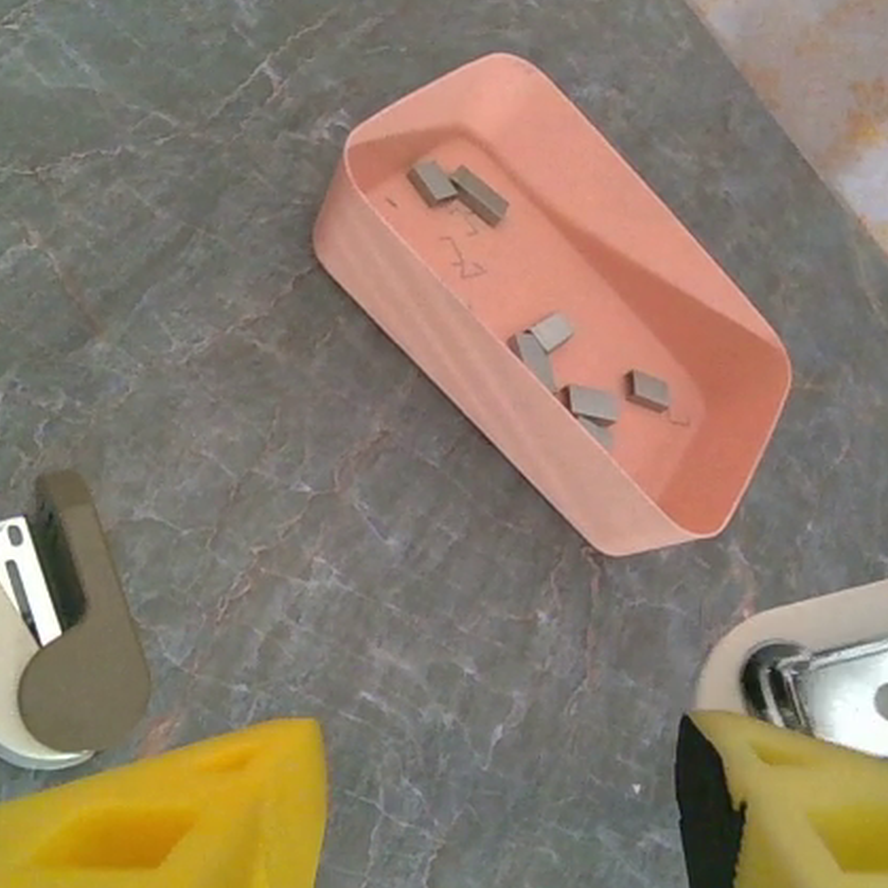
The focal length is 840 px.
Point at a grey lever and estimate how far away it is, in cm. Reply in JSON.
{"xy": [18, 638], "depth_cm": 17.5}
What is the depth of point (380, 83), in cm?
35.0
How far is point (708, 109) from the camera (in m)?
0.51
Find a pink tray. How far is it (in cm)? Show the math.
Pixel: (441, 342)
Opposite edges: (379, 113), (743, 495)
Size in the image = √((743 - 379)² + (495 - 113)²) = 528 px
Physical size ≈ 18.4 cm
Distance from the camera = focal length · physical size / size in the image = 840 · 18.4 / 528 = 29.3 cm
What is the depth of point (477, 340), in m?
0.27
